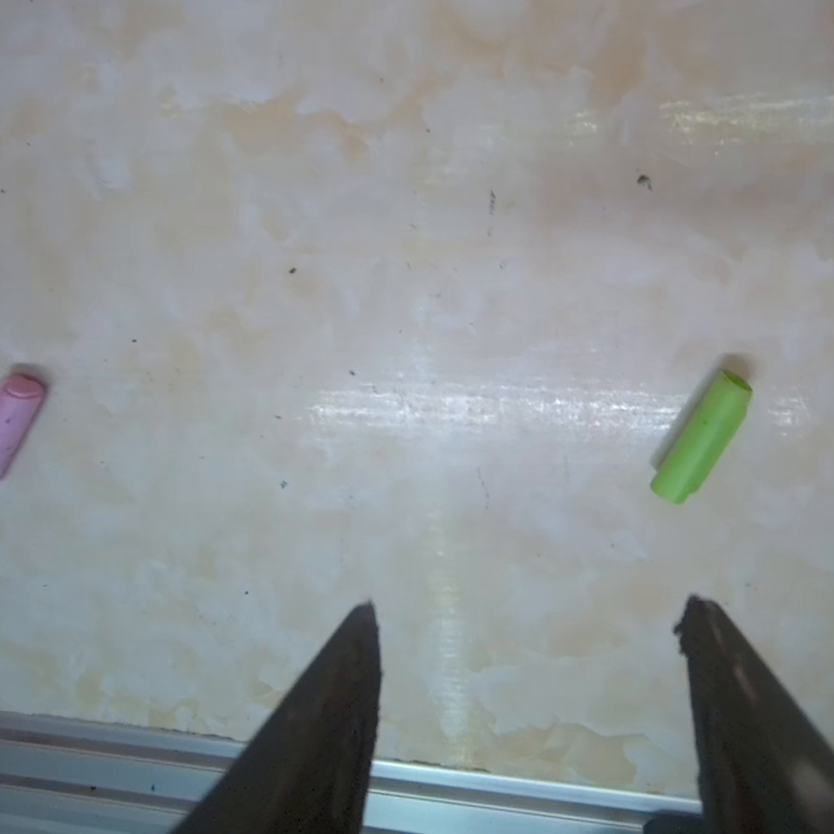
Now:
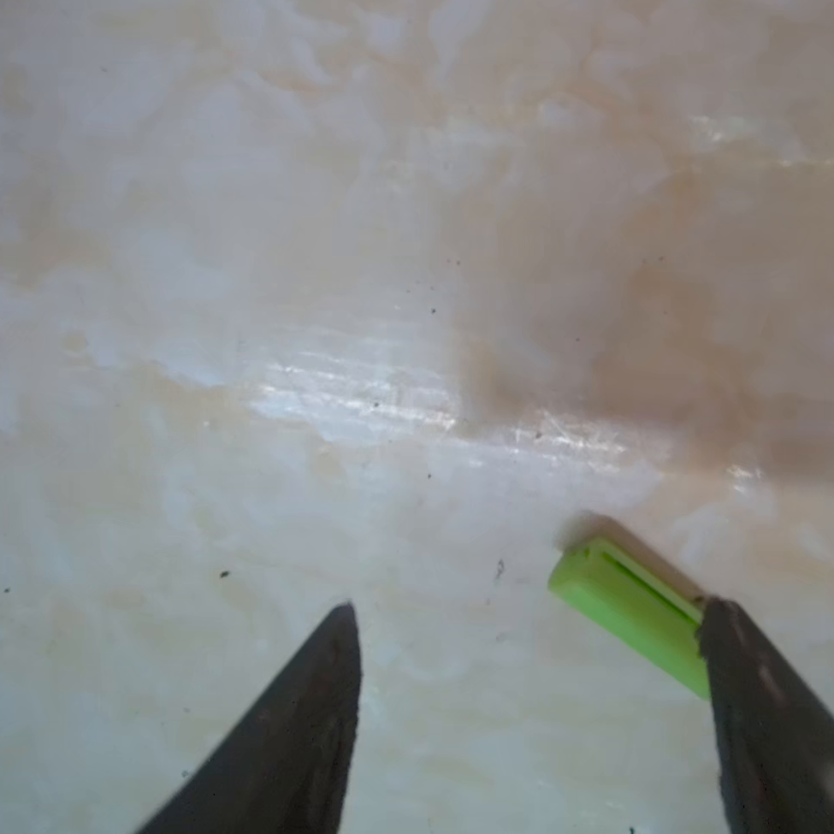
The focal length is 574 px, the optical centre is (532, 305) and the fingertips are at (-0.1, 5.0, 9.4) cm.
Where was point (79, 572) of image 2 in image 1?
[185, 305]
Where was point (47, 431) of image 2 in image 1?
[153, 180]
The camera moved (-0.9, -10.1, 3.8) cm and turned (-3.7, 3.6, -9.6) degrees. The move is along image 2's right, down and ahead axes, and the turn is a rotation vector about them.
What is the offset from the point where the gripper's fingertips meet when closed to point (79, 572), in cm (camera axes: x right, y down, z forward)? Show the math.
Match in image 1: (185, 305)
Lens distortion: small
Without the rotation = (185, 305) rotated by (3.7, -3.6, 9.6) degrees = (140, 203)
Parallax in y = 203 - 572 = -369 px
Pixels from centre = 203 - 305 = -102 px
Depth = (focal length · move down - pixels from centre · move ahead) / parallax = (574 · (-10.1) - (-102) · 3.8) / (-369) = (-5797.4 - (-387.6)) / (-369) = -5409.8 / (-369) = 14.7 cm
Right of the camera ≈ -11.7 cm
Down from the camera ≈ 6.4 cm
From the fingertips = (right, down, depth) - fingertips = (-11.7, 6.4, 14.7) - (-0.1, 5.0, 9.4) = (-11.6, 1.4, 5.3) cm
Would the fingertips close on that exact spot? no
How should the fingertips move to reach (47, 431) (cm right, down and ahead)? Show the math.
Match in image 1: (153, 180)
Lens distortion: small
Without the rotation = (153, 180) rotated by (3.7, -3.6, 9.6) degrees = (122, 65)
Parallax in y = 65 - 431 = -366 px
Pixels from centre = 65 - 305 = -240 px
Depth = (focal length · move down - pixels from centre · move ahead) / parallax = (574 · (-10.1) - (-240) · 3.8) / (-366) = (-5797.4 - (-912)) / (-366) = -4885.4 / (-366) = 13.3 cm
Right of the camera ≈ -11.3 cm
Down from the camera ≈ 2.8 cm
From the fingertips = (right, down, depth) - fingertips = (-11.3, 2.8, 13.3) - (-0.1, 5.0, 9.4) = (-11.2, -2.2, 3.9) cm
Would the fingertips close on that exact spot? no
